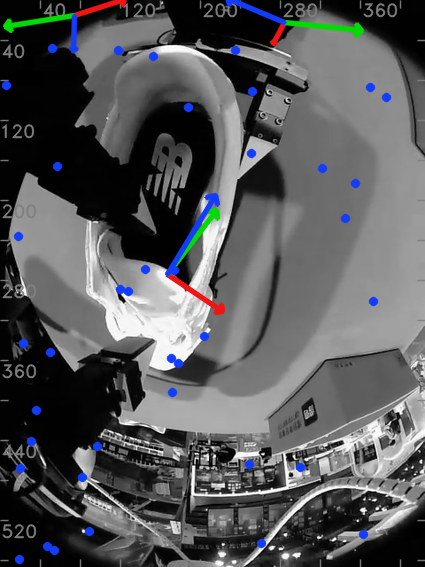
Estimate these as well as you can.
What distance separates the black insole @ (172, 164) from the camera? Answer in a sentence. The z-distance from the camera to the black insole @ (172, 164) is 106mm.
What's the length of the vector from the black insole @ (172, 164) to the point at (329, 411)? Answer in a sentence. Measured point to point, the black insole @ (172, 164) and the point at (329, 411) are 411mm apart.
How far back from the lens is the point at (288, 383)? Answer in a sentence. From the viewpoint of this photo, the point at (288, 383) is 349mm away.
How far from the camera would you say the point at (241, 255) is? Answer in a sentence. The image puts the point at (241, 255) at a depth of 191mm.
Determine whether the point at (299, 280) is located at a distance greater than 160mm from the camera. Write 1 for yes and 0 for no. 1
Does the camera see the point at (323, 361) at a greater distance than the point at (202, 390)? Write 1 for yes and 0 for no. 0
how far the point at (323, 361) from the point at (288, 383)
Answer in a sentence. The 3D distance between the point at (323, 361) and the point at (288, 383) comes to 94mm.
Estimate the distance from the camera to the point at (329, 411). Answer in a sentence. The camera's distance to the point at (329, 411) comes out to 245mm.
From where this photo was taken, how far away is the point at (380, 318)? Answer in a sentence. In this image, the depth of the point at (380, 318) is roughly 248mm.
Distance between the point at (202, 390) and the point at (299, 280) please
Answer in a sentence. In the real scene, the point at (202, 390) and the point at (299, 280) are separated by 303mm, point to point.
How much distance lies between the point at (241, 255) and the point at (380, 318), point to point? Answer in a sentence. The real-world distance between the point at (241, 255) and the point at (380, 318) is approximately 290mm.
